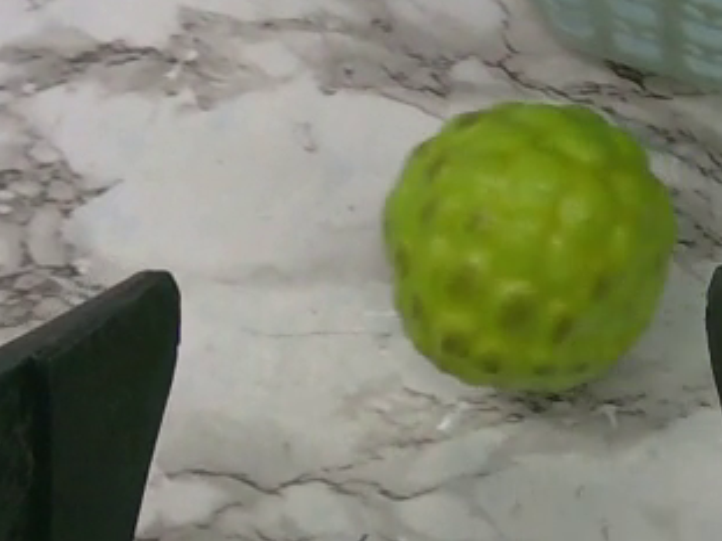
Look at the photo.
**How far does the camera sit from the surface at (66, 305)? No need to be exact.**
Approximately 325 millimetres

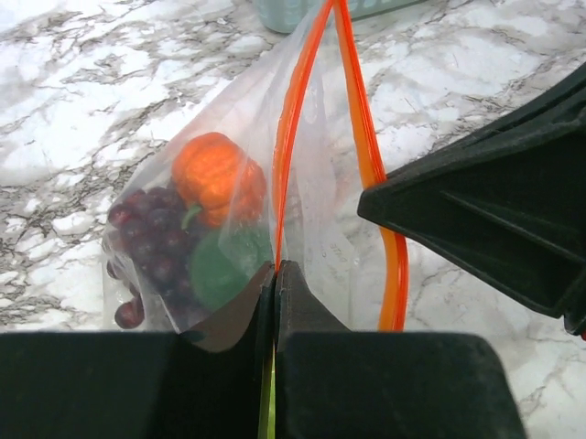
**How far does the camera sit from the surface at (453, 155)? No need to be exact.**
Approximately 125 millimetres

